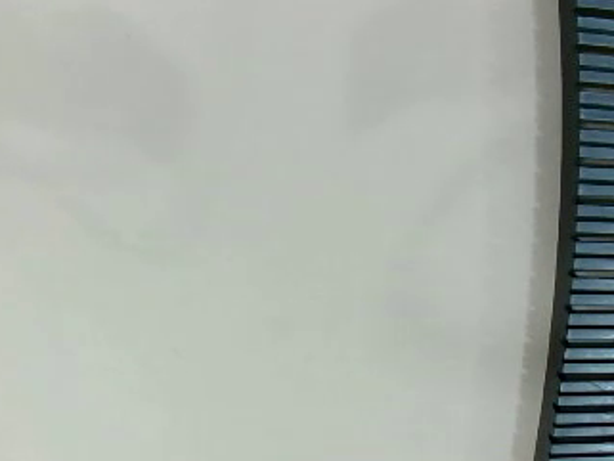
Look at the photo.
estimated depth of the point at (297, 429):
32.5cm.
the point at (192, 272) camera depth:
31.3cm.
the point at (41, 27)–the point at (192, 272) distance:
13.6cm.
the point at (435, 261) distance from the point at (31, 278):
19.3cm.
